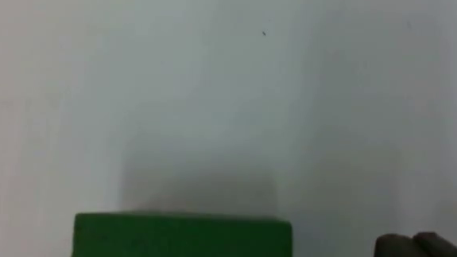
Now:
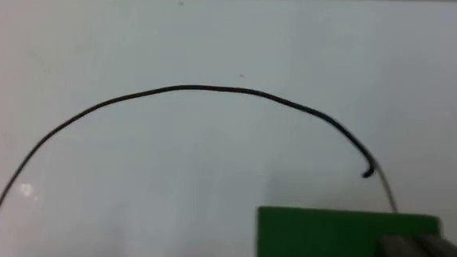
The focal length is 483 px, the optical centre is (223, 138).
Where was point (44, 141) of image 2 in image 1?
out of view
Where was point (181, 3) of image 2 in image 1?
out of view
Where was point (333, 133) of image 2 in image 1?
out of view
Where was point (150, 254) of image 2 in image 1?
out of view
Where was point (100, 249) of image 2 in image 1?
out of view
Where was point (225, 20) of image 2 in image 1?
out of view
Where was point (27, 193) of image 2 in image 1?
out of view
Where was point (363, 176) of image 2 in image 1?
out of view
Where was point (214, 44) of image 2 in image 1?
out of view
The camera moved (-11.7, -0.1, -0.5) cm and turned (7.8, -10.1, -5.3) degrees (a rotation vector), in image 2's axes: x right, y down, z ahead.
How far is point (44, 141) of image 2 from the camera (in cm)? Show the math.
In image 1: out of view, so can't triangulate
Depth ≈ 22.8 cm
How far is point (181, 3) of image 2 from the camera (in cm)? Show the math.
In image 1: out of view, so can't triangulate
Depth ≈ 23.4 cm
